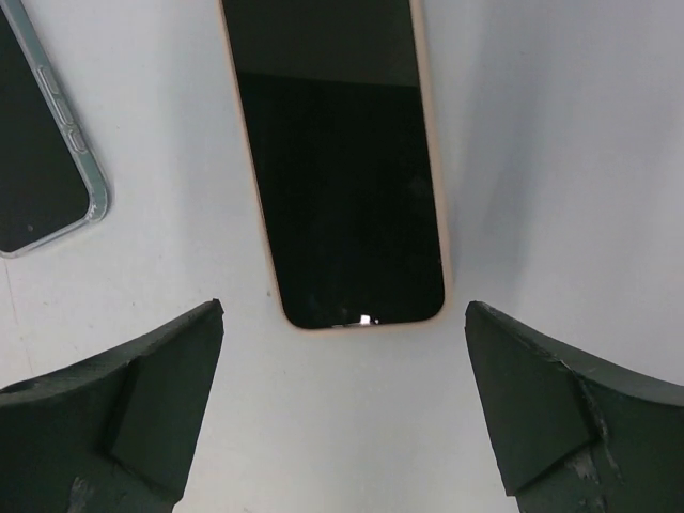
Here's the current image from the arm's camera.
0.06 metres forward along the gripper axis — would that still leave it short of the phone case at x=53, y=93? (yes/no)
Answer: yes
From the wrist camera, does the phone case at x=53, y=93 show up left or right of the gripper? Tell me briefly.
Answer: Left!
